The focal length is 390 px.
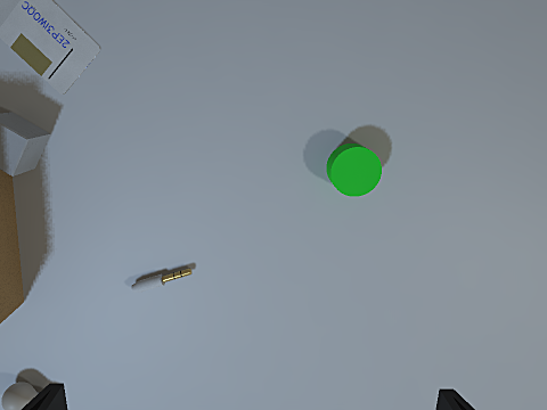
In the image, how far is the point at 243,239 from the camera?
0.374 m

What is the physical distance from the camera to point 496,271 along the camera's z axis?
392mm

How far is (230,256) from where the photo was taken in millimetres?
379

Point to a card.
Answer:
(43,39)

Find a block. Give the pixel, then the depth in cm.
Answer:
[10,142], 30.4 cm

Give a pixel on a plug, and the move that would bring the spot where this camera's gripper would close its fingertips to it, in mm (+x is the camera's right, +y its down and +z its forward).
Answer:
(158, 280), offset (-104, 23, 273)

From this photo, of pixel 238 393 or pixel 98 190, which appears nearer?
pixel 98 190

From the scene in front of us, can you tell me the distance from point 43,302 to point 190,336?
15.3 centimetres

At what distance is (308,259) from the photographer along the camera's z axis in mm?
382

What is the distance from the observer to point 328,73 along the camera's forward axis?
33.4cm

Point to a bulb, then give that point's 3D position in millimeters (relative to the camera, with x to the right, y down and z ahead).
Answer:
(17,395), at (-263, 196, 389)

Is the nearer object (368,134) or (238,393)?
(368,134)

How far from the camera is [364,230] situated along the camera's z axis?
1.232 ft

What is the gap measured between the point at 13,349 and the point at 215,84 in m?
0.349

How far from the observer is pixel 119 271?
379mm

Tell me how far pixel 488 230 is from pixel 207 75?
0.959ft

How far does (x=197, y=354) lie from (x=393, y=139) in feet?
0.949

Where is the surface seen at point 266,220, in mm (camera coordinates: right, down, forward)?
(-7, 14, 369)

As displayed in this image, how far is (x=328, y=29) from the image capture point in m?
0.324

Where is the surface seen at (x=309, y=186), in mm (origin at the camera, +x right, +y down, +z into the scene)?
(32, -17, 361)

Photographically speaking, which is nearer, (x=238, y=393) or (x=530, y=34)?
(x=530, y=34)

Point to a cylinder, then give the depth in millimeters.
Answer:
[353,170], 335 millimeters
